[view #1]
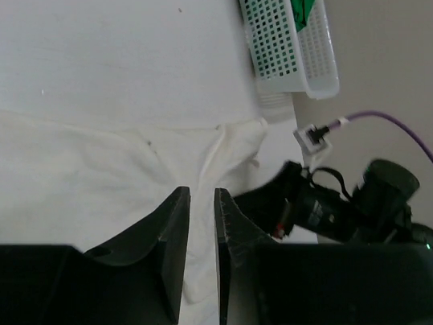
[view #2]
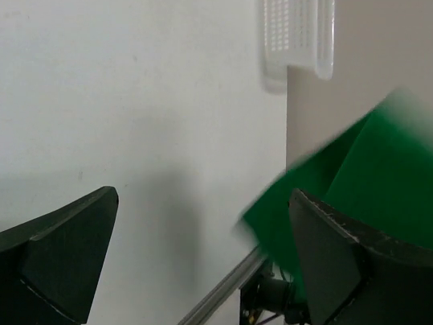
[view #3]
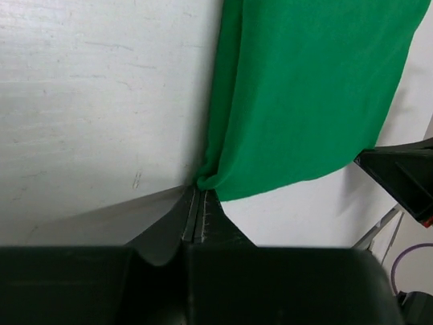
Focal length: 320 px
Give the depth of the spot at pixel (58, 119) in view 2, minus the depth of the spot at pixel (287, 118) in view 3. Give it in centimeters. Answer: 4.4
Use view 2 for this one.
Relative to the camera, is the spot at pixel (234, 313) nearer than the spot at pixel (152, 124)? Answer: Nope.
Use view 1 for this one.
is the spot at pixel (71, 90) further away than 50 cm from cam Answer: Nope.
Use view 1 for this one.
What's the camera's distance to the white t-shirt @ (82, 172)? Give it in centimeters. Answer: 28.0
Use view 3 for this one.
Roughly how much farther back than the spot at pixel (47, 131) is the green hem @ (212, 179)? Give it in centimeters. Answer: 5.4
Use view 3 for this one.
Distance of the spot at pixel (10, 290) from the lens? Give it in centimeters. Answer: 3.1
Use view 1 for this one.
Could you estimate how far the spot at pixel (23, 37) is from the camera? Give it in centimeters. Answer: 25.2
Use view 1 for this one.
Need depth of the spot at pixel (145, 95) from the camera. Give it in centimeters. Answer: 35.8
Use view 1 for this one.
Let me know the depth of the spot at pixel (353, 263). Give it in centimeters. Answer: 3.3
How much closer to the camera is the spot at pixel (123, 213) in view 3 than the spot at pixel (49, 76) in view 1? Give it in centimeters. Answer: 14.5
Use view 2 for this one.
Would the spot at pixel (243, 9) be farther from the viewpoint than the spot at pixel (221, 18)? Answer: Yep.
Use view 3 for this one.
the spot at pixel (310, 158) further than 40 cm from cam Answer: Nope.
